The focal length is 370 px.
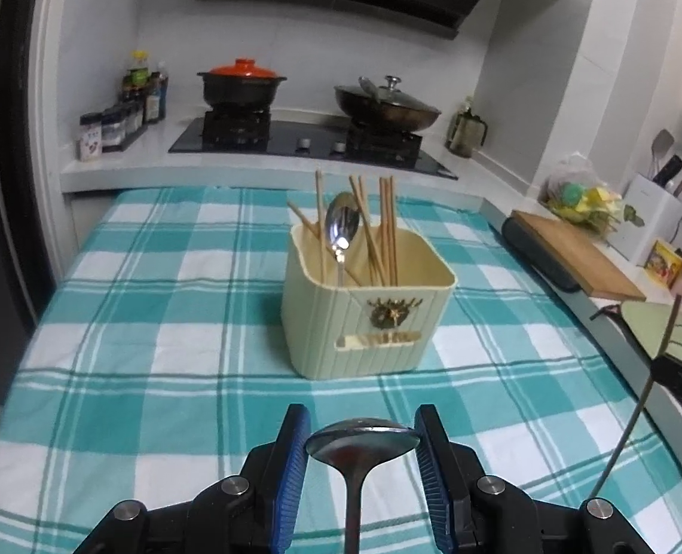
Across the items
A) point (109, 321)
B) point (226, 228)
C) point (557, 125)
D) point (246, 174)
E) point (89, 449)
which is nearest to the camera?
point (89, 449)

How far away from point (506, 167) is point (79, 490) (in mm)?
1307

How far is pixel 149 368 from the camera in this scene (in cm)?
34.9

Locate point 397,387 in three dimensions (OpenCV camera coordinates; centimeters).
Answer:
(6.2, 12.2, 39.4)

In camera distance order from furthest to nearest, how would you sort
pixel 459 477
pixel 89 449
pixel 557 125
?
pixel 557 125 → pixel 89 449 → pixel 459 477

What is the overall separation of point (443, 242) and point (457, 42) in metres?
0.956

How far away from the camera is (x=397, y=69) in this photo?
3.895 feet

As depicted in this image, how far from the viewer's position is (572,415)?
15.46 inches

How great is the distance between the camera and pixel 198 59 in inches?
40.40

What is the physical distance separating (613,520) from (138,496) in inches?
12.72

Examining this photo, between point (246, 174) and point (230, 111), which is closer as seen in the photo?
point (246, 174)

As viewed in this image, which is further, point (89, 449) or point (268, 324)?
point (268, 324)

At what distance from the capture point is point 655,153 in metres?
0.771

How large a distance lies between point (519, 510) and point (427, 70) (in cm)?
143.5

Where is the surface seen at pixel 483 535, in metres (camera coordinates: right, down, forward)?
(0.030, 0.053, 0.059)

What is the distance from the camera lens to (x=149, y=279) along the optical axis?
471mm

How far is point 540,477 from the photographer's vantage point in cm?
31.3

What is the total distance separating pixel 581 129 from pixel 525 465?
1.029 m

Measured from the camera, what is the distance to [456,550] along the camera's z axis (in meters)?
0.057

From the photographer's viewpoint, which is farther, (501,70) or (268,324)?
(501,70)

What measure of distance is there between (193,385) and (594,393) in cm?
53.9

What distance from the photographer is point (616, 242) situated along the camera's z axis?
34.06 inches

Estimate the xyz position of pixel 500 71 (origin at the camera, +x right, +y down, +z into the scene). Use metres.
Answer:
(0.560, -0.770, 1.108)
